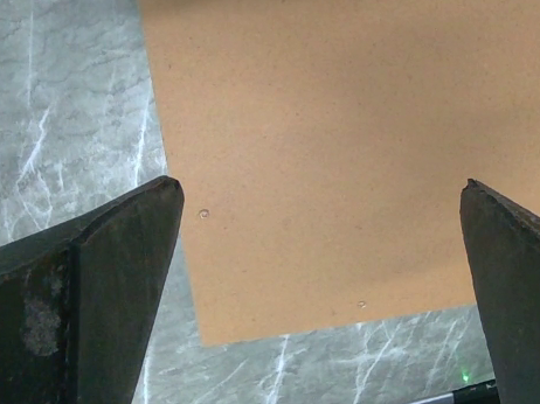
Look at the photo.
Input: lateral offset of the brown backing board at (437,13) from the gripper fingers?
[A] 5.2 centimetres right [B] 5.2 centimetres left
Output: A
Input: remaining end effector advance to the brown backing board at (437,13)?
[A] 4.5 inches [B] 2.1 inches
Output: A
